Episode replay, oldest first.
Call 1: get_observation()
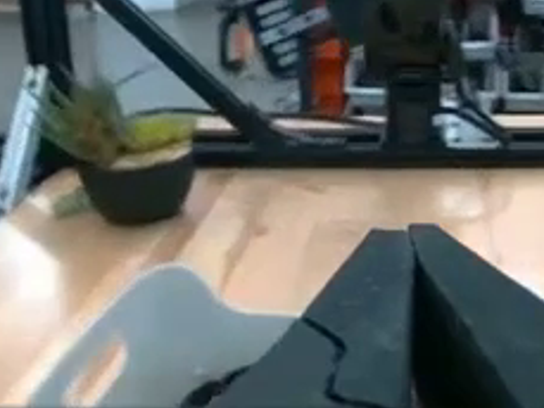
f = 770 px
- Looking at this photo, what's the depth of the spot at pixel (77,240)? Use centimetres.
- 63.0 cm
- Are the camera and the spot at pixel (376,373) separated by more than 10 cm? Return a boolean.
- false
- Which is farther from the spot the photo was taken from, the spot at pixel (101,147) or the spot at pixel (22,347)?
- the spot at pixel (101,147)
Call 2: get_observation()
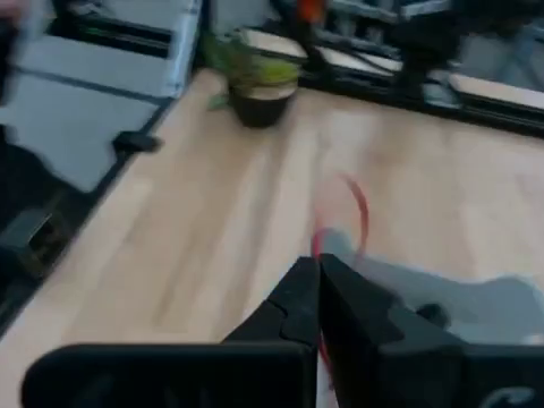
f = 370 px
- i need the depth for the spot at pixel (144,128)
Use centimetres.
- 49.8 cm
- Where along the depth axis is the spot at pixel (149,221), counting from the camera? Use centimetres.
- 39.3 cm
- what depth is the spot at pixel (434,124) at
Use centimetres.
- 59.6 cm
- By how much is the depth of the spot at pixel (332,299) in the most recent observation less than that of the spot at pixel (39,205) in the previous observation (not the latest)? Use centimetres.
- 62.5 cm
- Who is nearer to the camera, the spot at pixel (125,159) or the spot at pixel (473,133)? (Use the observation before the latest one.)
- the spot at pixel (125,159)
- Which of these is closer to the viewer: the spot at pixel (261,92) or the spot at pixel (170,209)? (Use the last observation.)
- the spot at pixel (170,209)
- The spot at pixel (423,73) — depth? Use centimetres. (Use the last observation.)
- 57.8 cm
